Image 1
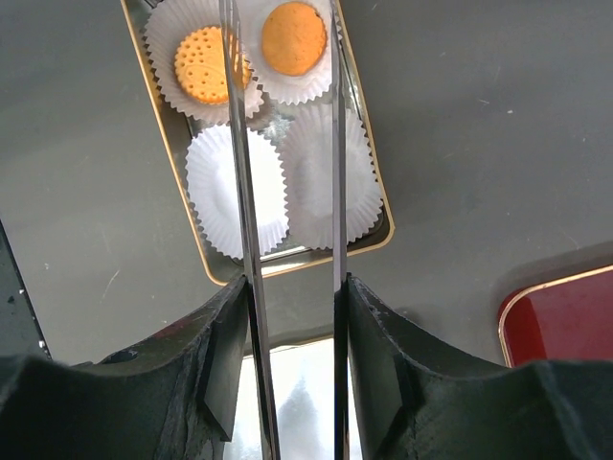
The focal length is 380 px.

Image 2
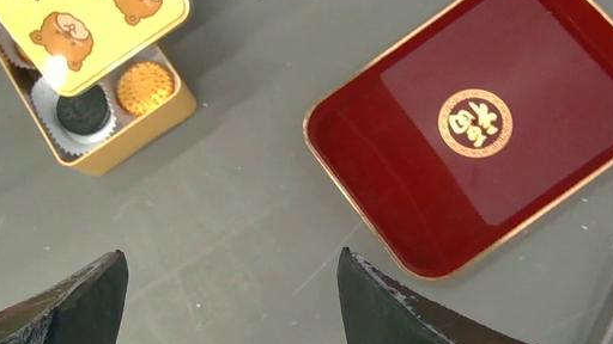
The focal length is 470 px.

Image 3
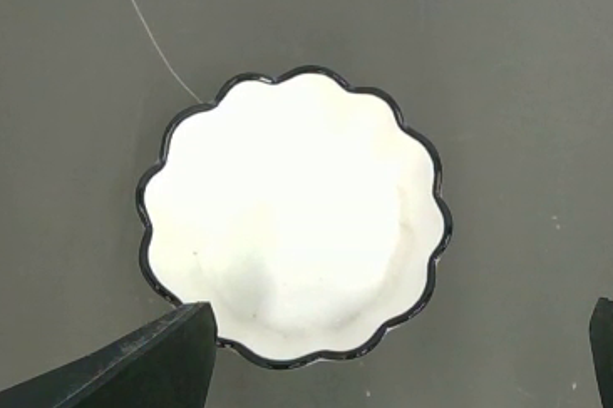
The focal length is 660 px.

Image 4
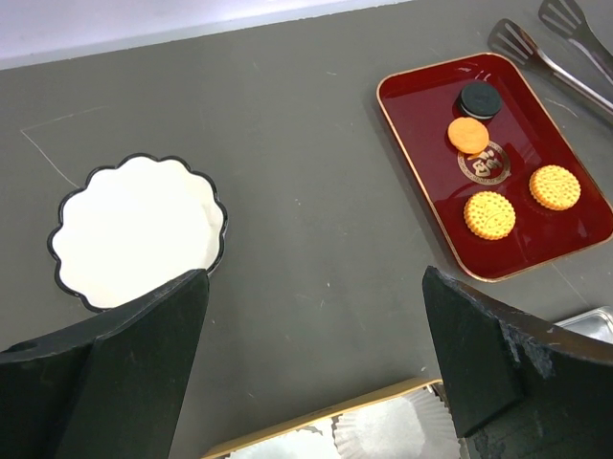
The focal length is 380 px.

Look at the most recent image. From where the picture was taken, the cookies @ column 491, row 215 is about 13.8 in away.
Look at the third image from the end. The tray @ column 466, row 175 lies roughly 11.1 in from the fingertips.
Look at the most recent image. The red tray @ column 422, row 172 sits 10.5 in from the gripper's fingertips.
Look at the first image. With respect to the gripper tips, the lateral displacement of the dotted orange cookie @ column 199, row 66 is 2.5 in left.
